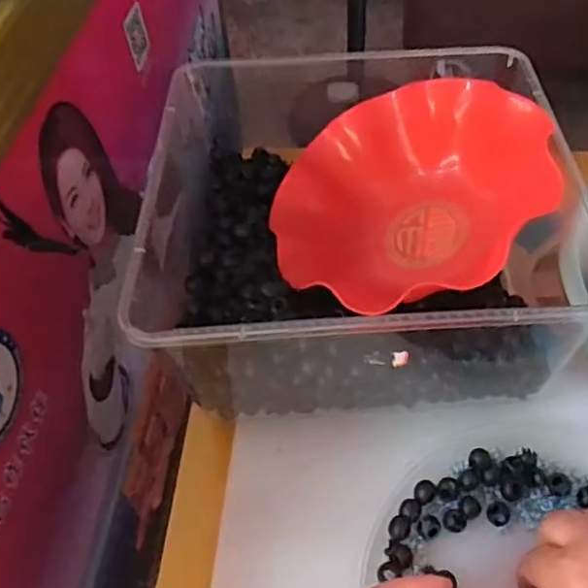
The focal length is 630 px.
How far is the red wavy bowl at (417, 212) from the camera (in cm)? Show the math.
Endpoints: (274, 197), (563, 197)
True size ≈ 23.3 cm
Apparent size = 563 - 274 = 289 px
Depth = focal length · true size / apparent size = 630 · 23.3 / 289 = 50.8 cm
